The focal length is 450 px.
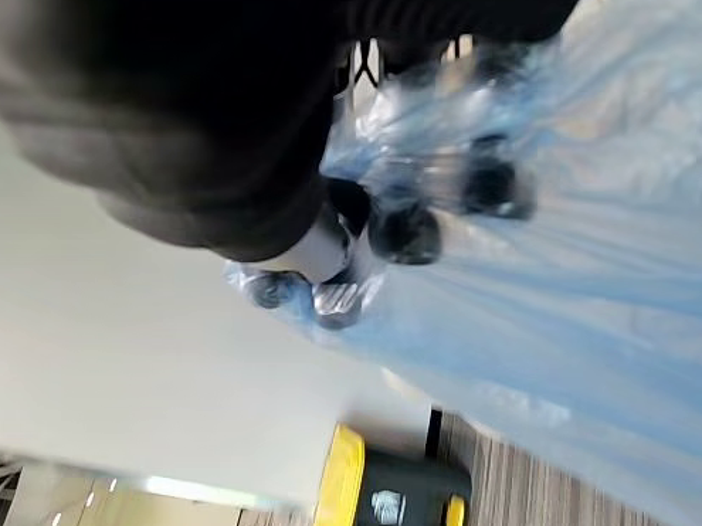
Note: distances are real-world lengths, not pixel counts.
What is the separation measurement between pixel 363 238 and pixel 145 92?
11.6cm

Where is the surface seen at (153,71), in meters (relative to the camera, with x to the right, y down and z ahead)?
(-0.021, -0.020, 0.046)

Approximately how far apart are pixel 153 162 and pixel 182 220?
0.49 inches

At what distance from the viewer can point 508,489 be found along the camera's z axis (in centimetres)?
107.3

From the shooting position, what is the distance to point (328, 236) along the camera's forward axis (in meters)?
0.104

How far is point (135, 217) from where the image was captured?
6.5 centimetres

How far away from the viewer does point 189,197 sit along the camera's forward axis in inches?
2.30

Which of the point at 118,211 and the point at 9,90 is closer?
the point at 9,90

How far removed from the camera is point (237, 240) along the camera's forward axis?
71mm

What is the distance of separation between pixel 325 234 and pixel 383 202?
0.165 feet

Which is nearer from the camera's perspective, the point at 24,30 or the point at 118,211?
the point at 24,30

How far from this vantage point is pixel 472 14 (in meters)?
0.066

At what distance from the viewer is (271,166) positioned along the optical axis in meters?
0.061

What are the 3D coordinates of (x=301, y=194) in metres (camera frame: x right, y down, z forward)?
(-0.008, -0.011, 0.072)

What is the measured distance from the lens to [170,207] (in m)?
0.060

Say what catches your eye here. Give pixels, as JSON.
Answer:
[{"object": "bag", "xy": [587, 265]}]
